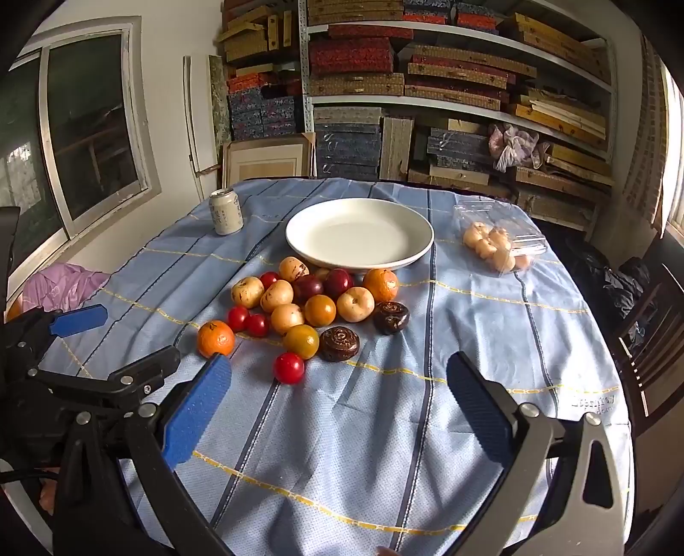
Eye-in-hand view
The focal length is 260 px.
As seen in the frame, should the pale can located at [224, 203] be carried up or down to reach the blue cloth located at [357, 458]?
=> down
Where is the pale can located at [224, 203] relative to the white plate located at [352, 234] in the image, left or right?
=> left
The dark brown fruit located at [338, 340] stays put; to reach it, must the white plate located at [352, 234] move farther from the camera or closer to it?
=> closer
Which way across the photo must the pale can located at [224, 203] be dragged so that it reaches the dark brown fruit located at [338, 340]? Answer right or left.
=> right
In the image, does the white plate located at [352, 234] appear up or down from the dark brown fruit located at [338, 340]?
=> up
